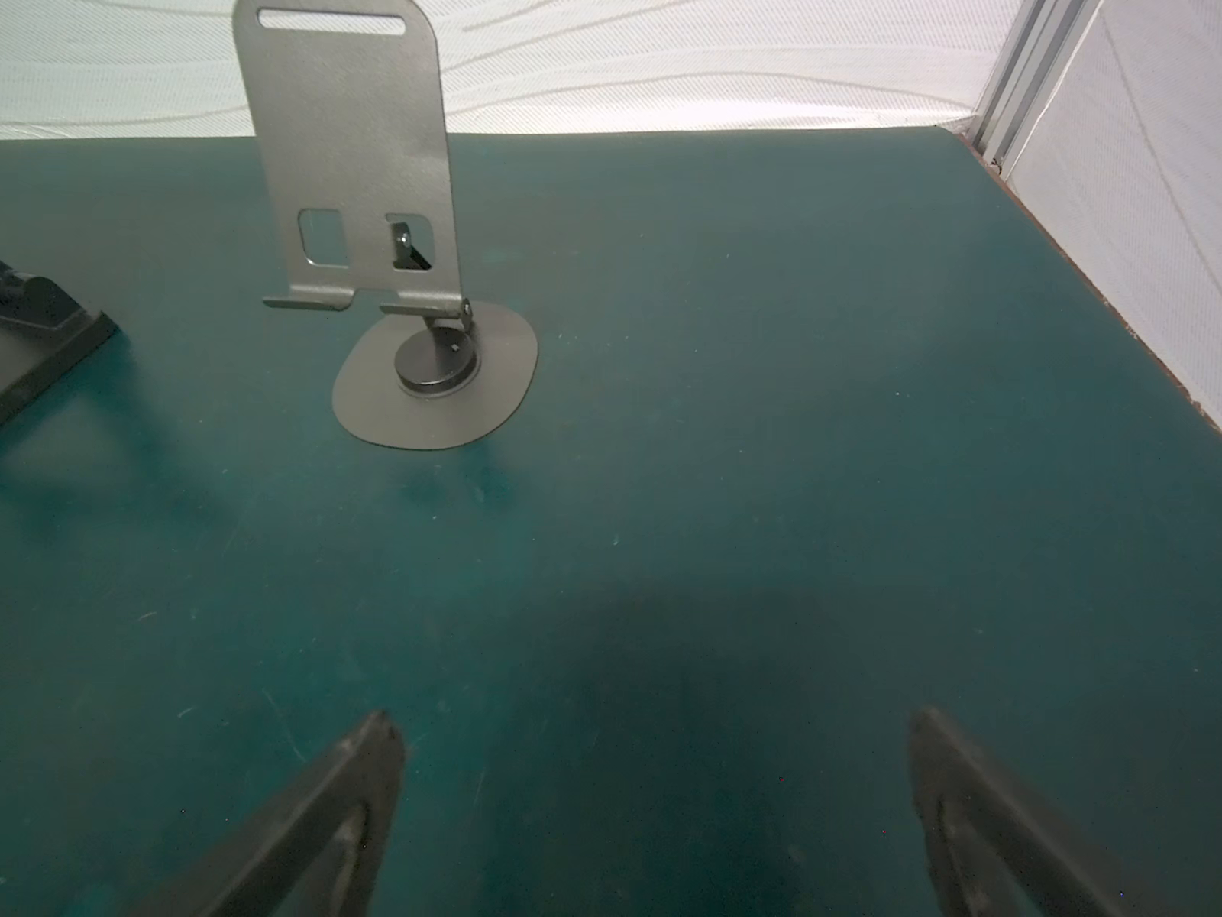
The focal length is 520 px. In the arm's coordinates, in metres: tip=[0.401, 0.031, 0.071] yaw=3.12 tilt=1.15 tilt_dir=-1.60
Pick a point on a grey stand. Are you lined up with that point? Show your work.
Grey stand: at (341, 68)
Spot straight below the gripper: (641, 788)
Gap right in the image: about -0.090 m
Gap up in the image: about 0.154 m
Image right, in the arm's axes = (cos(yaw), sin(yaw)) = (cos(3.12), sin(3.12)) = (-1.000, 0.022)
Image up, in the arm's axes = (-sin(yaw), cos(yaw)) = (-0.022, -1.000)
Move = gap right * image right + gap up * image up = -0.090 * (-1.000, 0.022) + 0.154 * (-0.022, -1.000) = (0.087, -0.156) m
New position = tip + move = (0.401, 0.031) + (0.087, -0.156) = (0.488, -0.125) m
Length of the move = sqrt(0.087^2 + (-0.156)^2) = 0.179 m
Lined up (within 0.02 m)? 0.179 >= 0.02, so no
